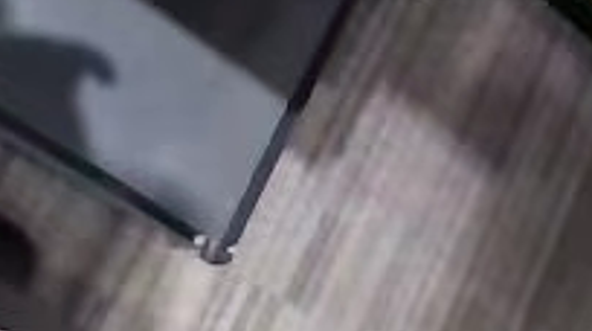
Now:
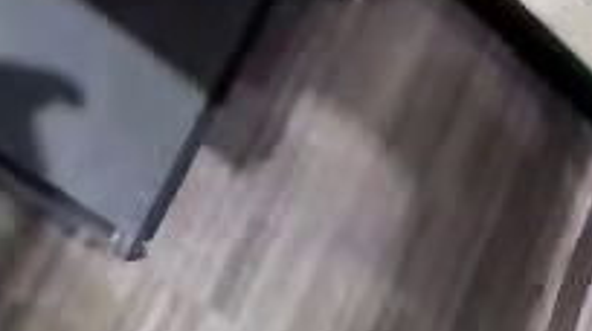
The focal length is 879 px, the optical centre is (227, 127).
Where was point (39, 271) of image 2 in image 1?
[123, 268]
